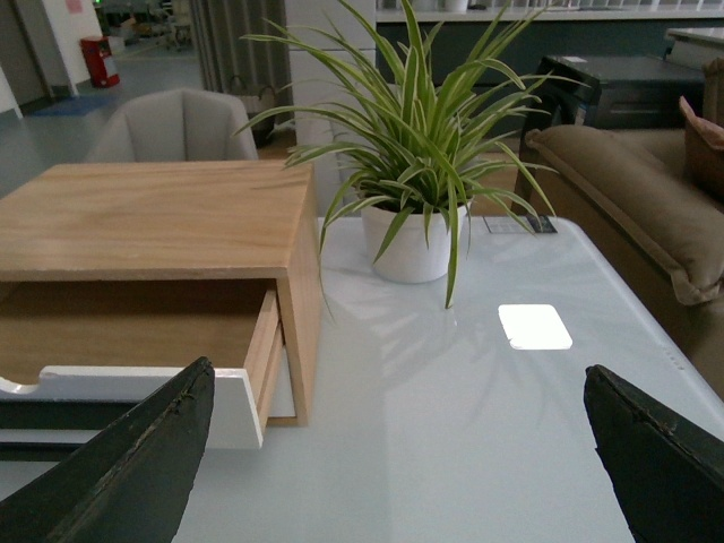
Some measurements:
| distance from camera to the sofa at (635, 194) (centimeters) | 119.1 |
| 3D distance between the sofa at (635, 194) and the cabinet at (170, 221) (centimeters) | 119.3 |
| d(the spot at (488, 302), the spot at (670, 382)) (centimeters) | 25.4 |
| the cabinet at (170, 221) depth (from camera) (centimeters) | 44.9 |
| the spot at (488, 302) rearward offset from the spot at (278, 227) (centimeters) | 26.4 |
| the spot at (670, 382) distance to camera (centimeters) | 55.8 |
